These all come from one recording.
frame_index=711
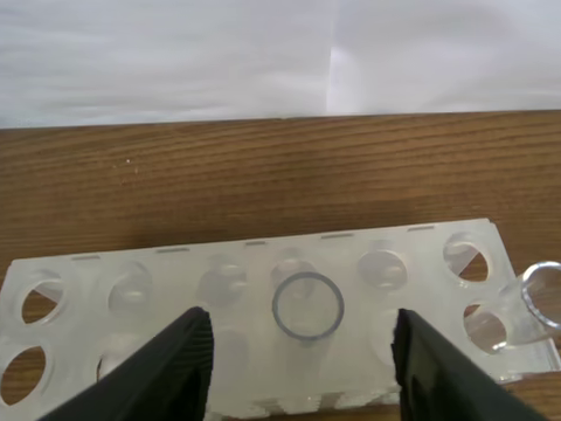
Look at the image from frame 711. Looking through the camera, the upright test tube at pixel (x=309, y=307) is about 13.2 centimeters away.
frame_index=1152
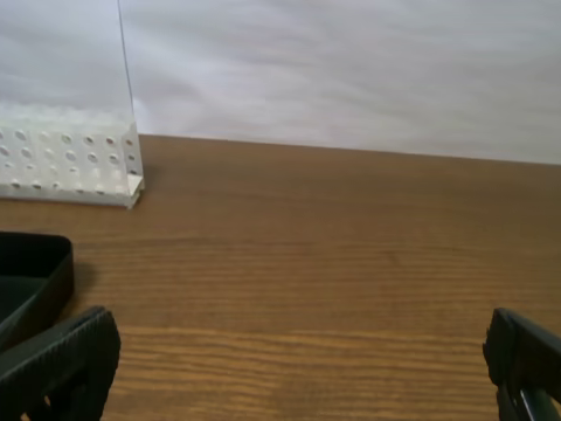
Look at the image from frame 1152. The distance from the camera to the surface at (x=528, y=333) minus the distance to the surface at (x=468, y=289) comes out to -29.2 centimeters.
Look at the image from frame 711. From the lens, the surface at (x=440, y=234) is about 14.2 centimeters away.
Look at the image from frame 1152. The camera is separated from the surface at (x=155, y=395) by 26.0 centimeters.
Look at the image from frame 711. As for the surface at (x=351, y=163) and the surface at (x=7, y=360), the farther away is the surface at (x=351, y=163).
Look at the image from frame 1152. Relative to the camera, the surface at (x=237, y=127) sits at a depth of 61.8 centimeters.
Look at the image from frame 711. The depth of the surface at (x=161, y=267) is 14.1 centimeters.
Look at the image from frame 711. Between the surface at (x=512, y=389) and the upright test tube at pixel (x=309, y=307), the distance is 14.2 centimeters.
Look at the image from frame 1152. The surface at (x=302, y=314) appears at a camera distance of 33.0 centimeters.
